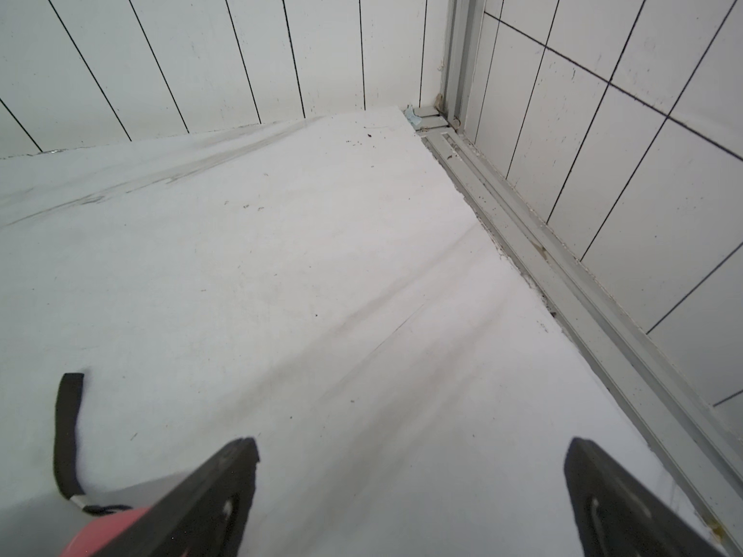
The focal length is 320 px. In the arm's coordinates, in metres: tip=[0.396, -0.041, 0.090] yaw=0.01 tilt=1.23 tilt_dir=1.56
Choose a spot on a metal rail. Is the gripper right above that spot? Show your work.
Metal rail: pixel (564, 263)
Going straight down, the gripper lands at: (405, 513)
Offset right in the image ≈ 0.131 m
Offset up in the image ≈ 0.167 m
Image right, in the arm's axes = (cos(yaw), sin(yaw)) = (cos(0.01), sin(0.01)) = (1.000, 0.010)
Image up, in the arm's axes = (-sin(yaw), cos(yaw)) = (-0.010, 1.000)
Move = offset right × image right + offset up × image up = 0.131 × (1.000, 0.010) + 0.167 × (-0.010, 1.000) = (0.129, 0.168) m
New position = tip + move = (0.396, -0.041) + (0.129, 0.168) = (0.525, 0.127) m
Length of the move = √(0.129² + 0.168²) = 0.212 m
Lined up (within 0.02 m)? 0.212 ≥ 0.02, so no
